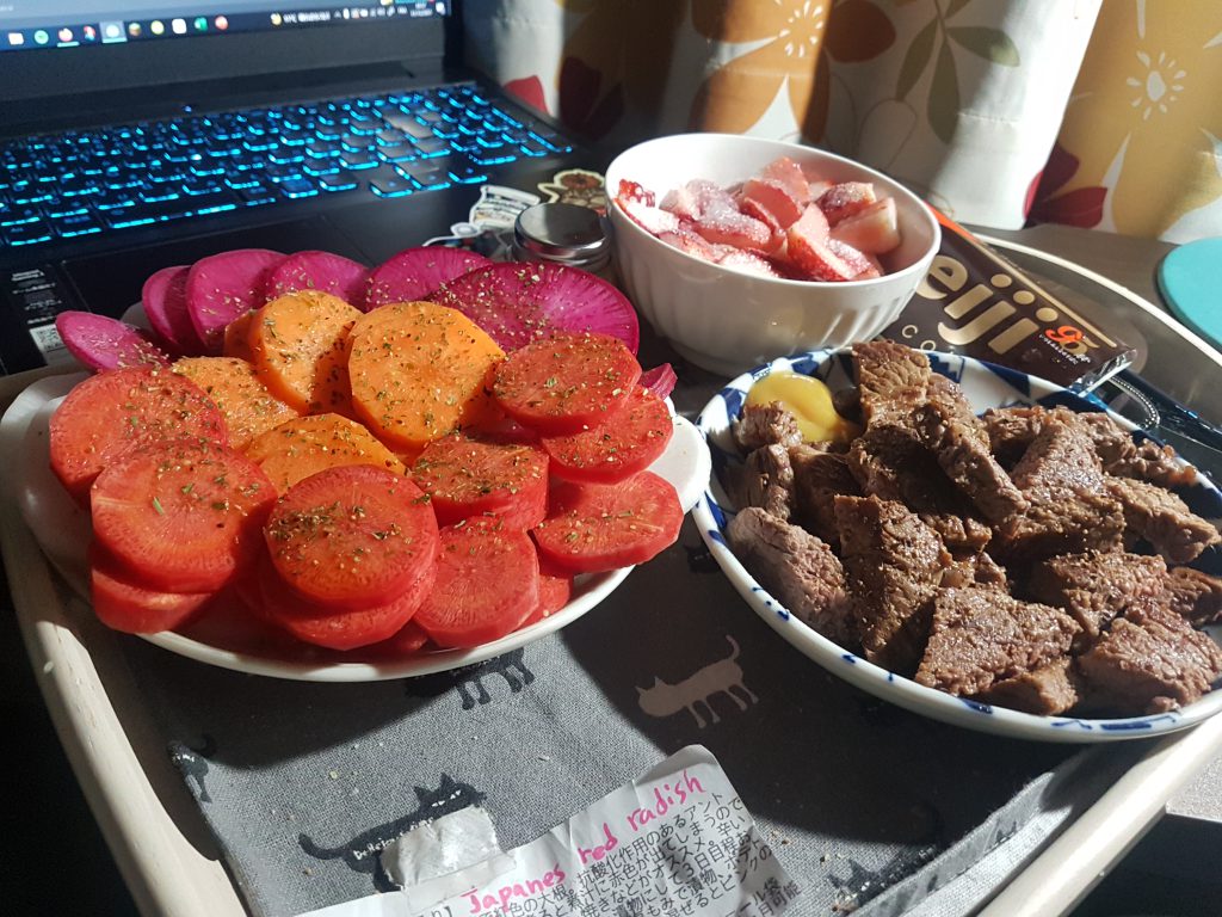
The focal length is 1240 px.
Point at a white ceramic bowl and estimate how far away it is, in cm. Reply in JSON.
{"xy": [744, 300], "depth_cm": 42.3}
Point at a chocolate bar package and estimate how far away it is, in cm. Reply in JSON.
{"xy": [1003, 317], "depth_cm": 48.3}
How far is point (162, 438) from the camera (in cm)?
32.5
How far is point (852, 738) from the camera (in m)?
0.345
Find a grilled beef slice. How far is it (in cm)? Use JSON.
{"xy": [1100, 436], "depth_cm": 40.5}
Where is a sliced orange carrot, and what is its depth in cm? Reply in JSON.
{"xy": [316, 449], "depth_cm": 33.7}
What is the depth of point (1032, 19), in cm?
55.9
